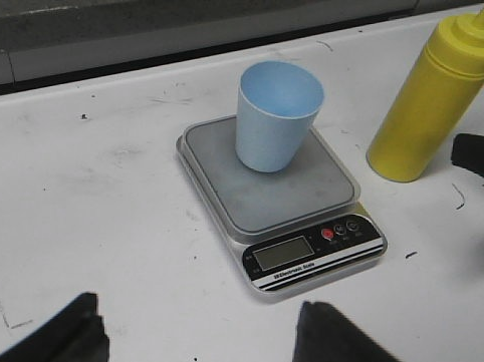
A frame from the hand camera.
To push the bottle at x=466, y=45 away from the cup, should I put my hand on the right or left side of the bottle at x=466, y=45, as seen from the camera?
left
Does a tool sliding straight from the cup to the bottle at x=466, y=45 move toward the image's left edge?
no
